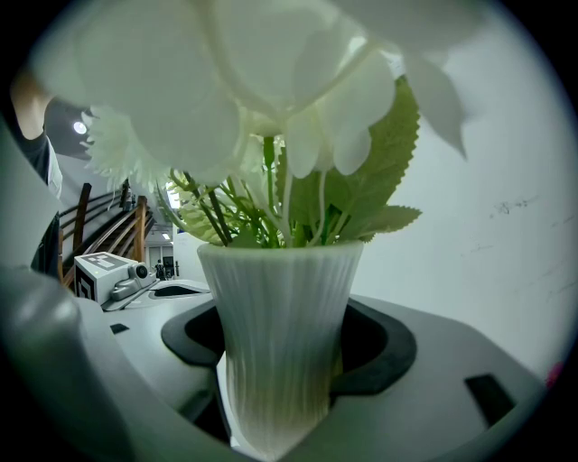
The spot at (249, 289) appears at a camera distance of 6.4 centimetres.
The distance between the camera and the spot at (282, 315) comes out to 6.6 centimetres.
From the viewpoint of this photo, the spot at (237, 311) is 6.9 centimetres away.
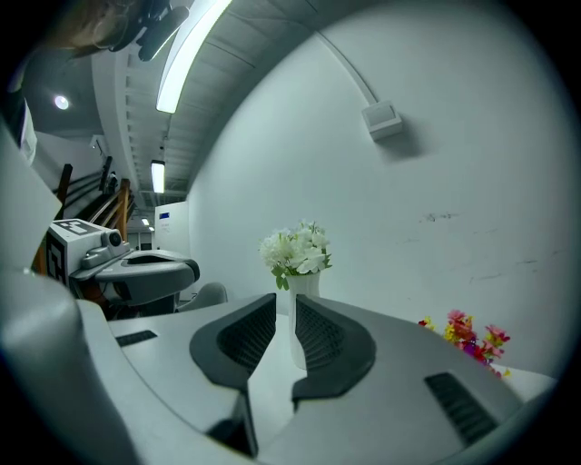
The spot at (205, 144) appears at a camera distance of 165.3 centimetres.
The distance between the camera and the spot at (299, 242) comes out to 24.1 centimetres.
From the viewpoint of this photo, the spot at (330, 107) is 36.4 centimetres away.
